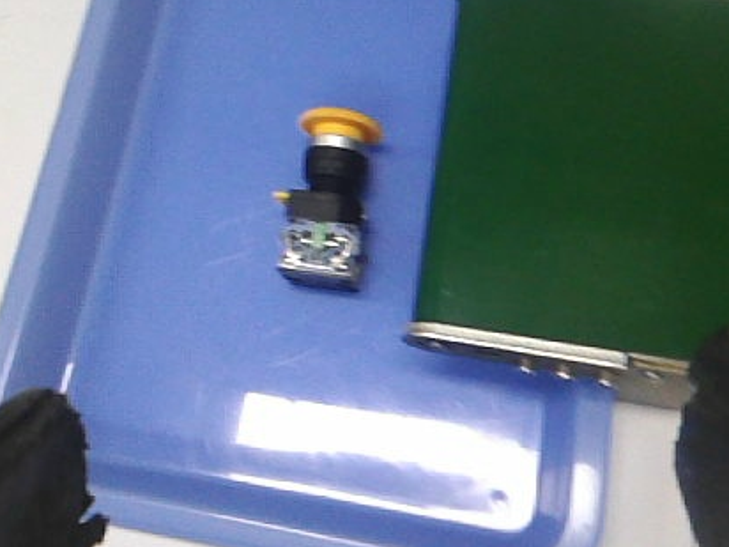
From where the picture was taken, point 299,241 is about 37.2 cm away.
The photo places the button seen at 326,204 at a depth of 37.2 cm.
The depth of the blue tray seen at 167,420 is 38.6 cm.
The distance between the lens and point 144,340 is 39.8 cm.
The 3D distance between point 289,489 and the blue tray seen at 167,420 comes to 6.3 cm.
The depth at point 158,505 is 35.1 cm.
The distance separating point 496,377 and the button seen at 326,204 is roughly 10.4 cm.
